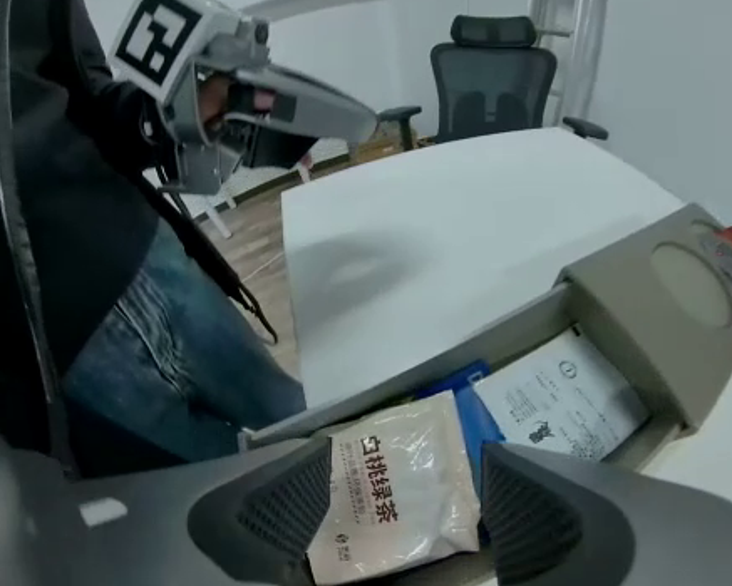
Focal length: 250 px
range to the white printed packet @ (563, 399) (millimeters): 119
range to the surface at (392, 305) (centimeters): 22.2
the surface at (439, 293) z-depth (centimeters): 21.7
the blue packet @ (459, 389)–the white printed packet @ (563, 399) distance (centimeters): 6.8
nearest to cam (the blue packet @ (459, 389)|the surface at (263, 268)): blue packet @ (459, 389)
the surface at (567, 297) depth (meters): 0.134
